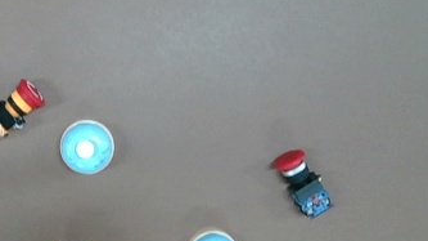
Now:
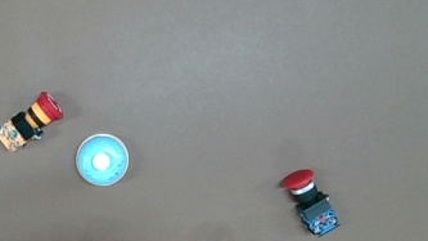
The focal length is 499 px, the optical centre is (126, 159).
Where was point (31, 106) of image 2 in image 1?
[11, 94]
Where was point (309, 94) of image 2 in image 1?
[298, 72]
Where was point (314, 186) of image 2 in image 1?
[305, 166]
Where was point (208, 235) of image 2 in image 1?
[199, 220]
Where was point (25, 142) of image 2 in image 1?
[6, 132]
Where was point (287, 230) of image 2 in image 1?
[279, 212]
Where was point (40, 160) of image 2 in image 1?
[23, 150]
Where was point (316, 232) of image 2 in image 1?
[309, 214]
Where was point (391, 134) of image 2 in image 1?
[384, 110]
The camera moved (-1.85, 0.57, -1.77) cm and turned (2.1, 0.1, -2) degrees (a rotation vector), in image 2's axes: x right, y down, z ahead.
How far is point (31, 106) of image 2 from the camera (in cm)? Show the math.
In image 1: (11, 94)
Lens distortion: small
With the camera's turn undone = (11, 94) rotated by (-2.1, -0.1, 2) degrees = (13, 109)
Parallax in x = 13 - 31 = -18 px
Pixels from centre = 13 - 126 = -113 px
Depth = (focal length * move right - pixels from centre * move ahead) / parallax = (499 * (-1.85) - (-113) * (-1.77)) / (-18) = (-923.15 - 200.01) / (-18) = -1123.16 / (-18) = 62.4 cm
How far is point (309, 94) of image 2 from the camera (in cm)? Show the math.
In image 1: (298, 72)
Lens distortion: small
With the camera's turn undone = (298, 72) rotated by (-2.1, -0.1, 2) degrees = (299, 97)
Parallax in x = 299 - 309 = -10 px
Pixels from centre = 299 - 126 = 173 px
Depth = (focal length * move right - pixels from centre * move ahead) / parallax = (499 * (-1.85) - 173 * (-1.77)) / (-10) = (-923.15 - (-306.21)) / (-10) = -616.94 / (-10) = 61.7 cm
